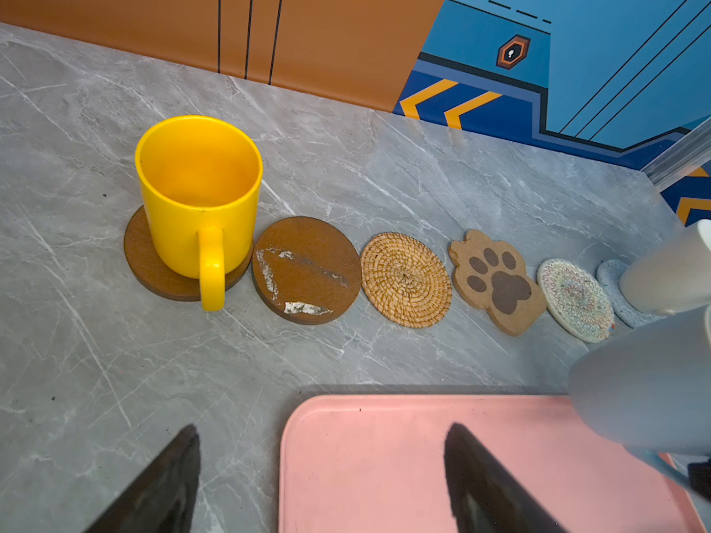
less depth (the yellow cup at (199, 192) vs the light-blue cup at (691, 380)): light-blue cup
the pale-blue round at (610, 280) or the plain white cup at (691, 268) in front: plain white cup
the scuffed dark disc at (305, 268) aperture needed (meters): 0.11
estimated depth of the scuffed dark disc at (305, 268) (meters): 0.32
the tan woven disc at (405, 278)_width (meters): 0.11
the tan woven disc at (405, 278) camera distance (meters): 0.35
